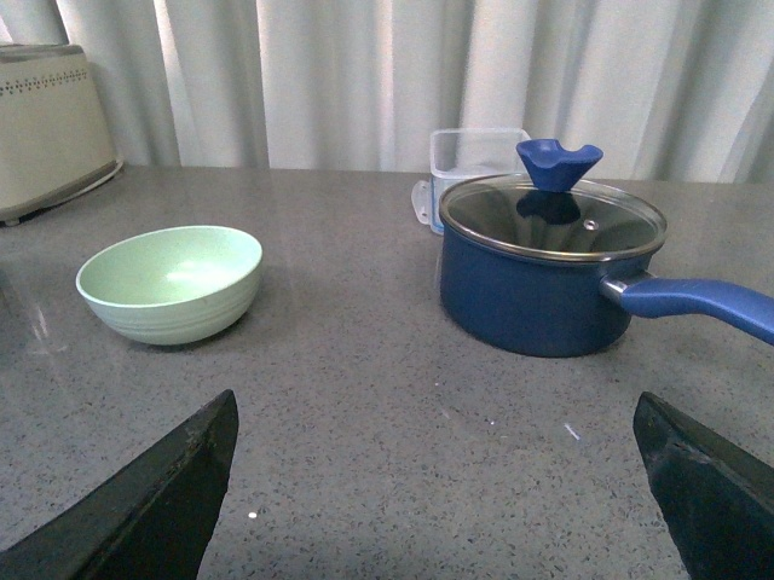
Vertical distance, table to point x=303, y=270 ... 0 centimetres.
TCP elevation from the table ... 16 centimetres.
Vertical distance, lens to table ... 23 centimetres.
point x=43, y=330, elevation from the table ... 0 centimetres.
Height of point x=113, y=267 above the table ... 5 centimetres.
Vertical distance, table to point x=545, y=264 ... 8 centimetres.
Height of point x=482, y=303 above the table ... 4 centimetres.
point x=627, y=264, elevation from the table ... 8 centimetres.
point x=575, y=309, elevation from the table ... 5 centimetres.
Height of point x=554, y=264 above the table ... 8 centimetres.
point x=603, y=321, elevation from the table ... 3 centimetres.
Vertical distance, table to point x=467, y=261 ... 6 centimetres.
